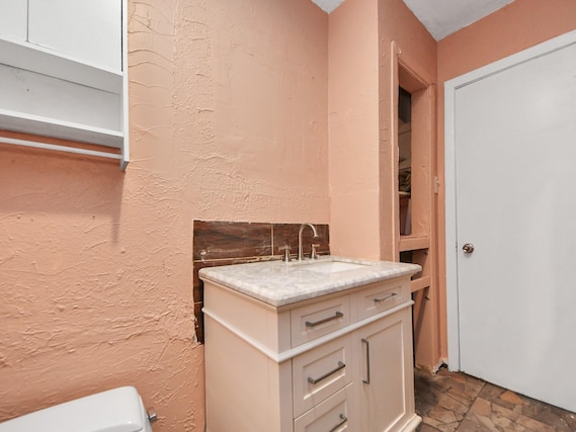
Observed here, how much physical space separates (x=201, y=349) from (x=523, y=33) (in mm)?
2678

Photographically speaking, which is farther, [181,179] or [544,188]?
[544,188]

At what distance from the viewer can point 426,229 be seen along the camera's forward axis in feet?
6.44

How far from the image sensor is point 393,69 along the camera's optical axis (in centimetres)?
161

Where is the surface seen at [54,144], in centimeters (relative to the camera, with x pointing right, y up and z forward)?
(-82, 25, 86)

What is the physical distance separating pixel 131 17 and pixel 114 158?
60 cm

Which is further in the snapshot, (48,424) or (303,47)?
(303,47)

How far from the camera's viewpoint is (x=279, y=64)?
1519 millimetres

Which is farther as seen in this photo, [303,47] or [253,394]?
[303,47]

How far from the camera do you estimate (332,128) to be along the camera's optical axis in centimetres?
176

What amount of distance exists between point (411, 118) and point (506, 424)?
2.04 metres

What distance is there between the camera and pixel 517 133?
1.67 m

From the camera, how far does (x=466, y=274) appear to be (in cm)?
187

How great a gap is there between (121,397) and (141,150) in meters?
0.89

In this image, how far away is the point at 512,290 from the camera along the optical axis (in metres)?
1.68

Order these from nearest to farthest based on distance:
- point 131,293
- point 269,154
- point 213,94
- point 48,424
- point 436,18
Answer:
point 48,424 → point 131,293 → point 213,94 → point 269,154 → point 436,18

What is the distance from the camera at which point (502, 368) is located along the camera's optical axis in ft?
5.62

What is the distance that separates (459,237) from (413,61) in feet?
4.30

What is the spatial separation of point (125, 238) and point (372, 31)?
5.71 ft

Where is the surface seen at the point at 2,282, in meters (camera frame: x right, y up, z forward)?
(-0.90, -0.21, 0.78)

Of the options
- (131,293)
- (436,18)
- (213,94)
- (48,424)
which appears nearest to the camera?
(48,424)

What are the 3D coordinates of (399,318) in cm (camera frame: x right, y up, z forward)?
(51, -47, 117)

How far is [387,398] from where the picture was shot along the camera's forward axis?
3.56ft
